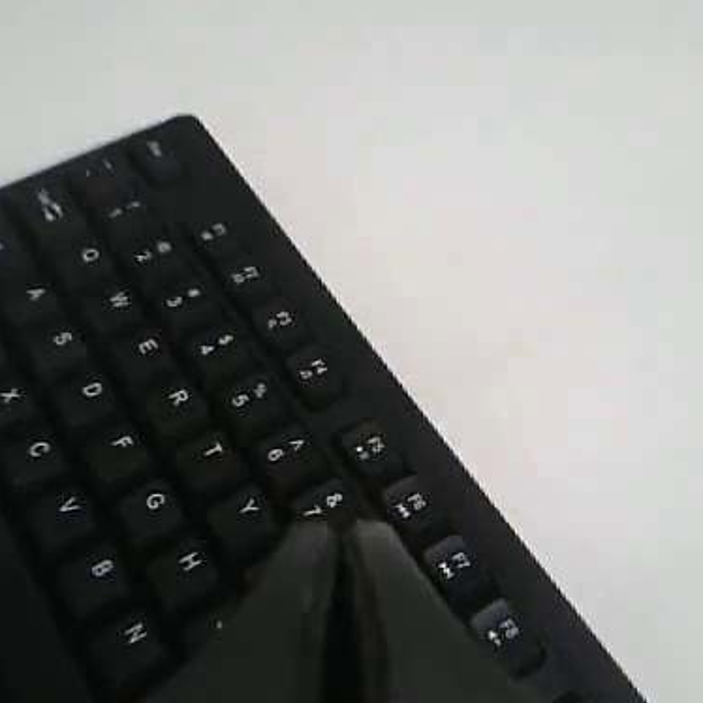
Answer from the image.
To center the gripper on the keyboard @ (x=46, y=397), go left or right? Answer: Left.
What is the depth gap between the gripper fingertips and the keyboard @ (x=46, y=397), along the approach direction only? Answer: 13.2cm.
